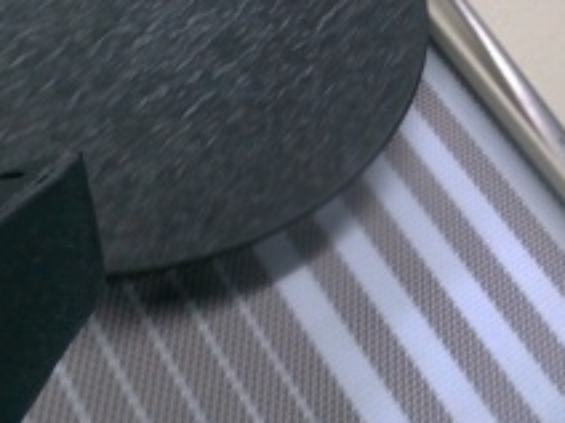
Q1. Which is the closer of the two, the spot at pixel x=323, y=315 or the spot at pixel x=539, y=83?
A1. The spot at pixel x=323, y=315.

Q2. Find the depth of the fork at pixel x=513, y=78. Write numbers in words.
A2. Twenty-one centimetres.

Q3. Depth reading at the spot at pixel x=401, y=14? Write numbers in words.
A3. Twenty centimetres.

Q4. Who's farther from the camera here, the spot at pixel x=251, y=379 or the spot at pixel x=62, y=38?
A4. The spot at pixel x=62, y=38.

